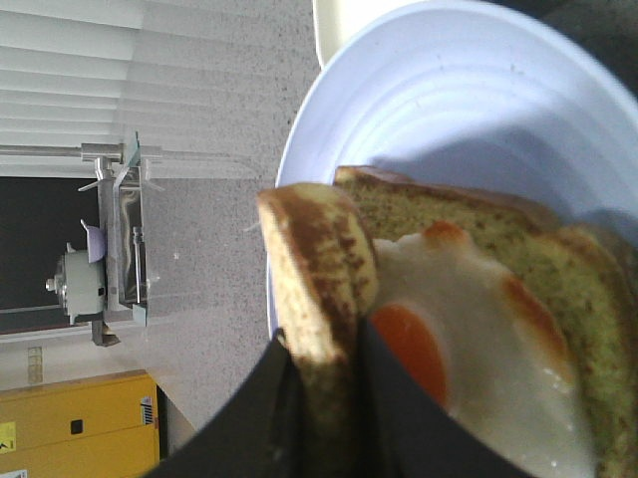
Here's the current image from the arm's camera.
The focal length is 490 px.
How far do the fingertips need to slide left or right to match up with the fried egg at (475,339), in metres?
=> Right: 0.040 metres.
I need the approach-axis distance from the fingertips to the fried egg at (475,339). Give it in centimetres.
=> Approx. 1.8 centimetres.
